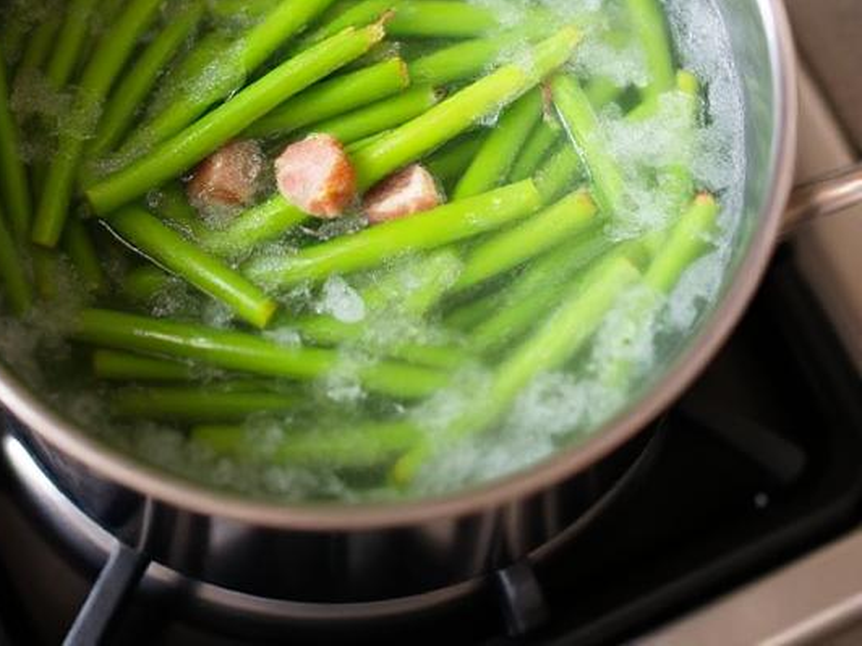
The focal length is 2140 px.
By my estimate, the browned bacon bit @ [316, 175] is 583 mm from the camera.
Going straight from the pot rim @ [316, 510] to the browned bacon bit @ [316, 175] covers 126 mm.
From where the picture was taken, the pot rim is about 481 mm away.
Along the camera's viewing axis, the chopped green bean @ [243, 353] is 566 mm out.
In camera coordinates, pixel [452, 115] has a depth of 598 mm.
